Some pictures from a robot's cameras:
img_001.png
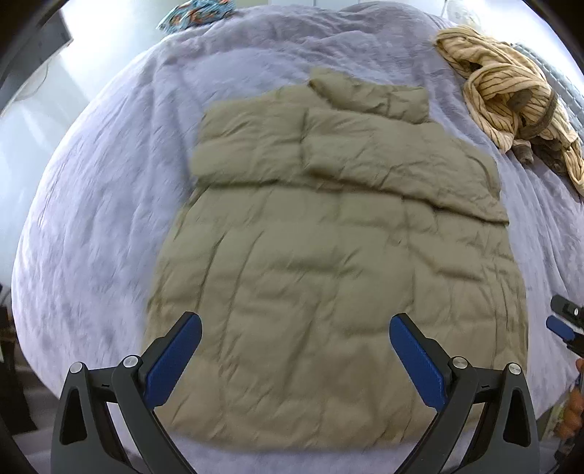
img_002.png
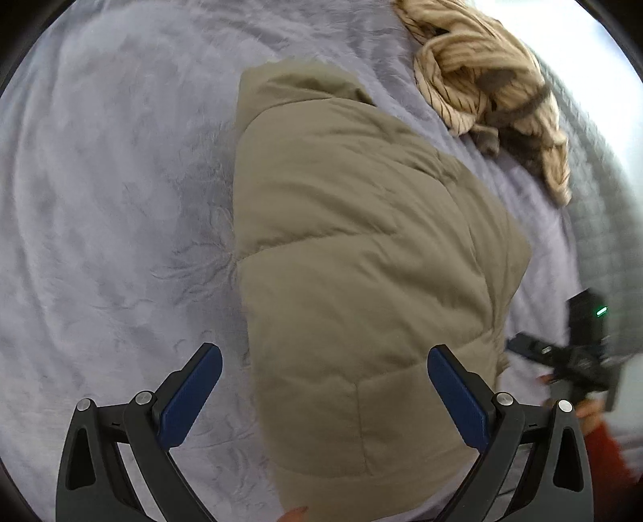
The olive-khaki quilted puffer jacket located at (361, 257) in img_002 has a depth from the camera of 122 mm.
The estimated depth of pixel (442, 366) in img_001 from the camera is 62 mm.
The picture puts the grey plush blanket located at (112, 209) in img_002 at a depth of 151 mm.
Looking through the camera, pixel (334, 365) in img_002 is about 117 mm away.
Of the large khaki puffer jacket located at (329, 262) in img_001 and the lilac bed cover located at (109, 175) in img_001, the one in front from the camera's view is the large khaki puffer jacket.
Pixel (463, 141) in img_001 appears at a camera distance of 311 mm.
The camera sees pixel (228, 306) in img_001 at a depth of 226 mm.
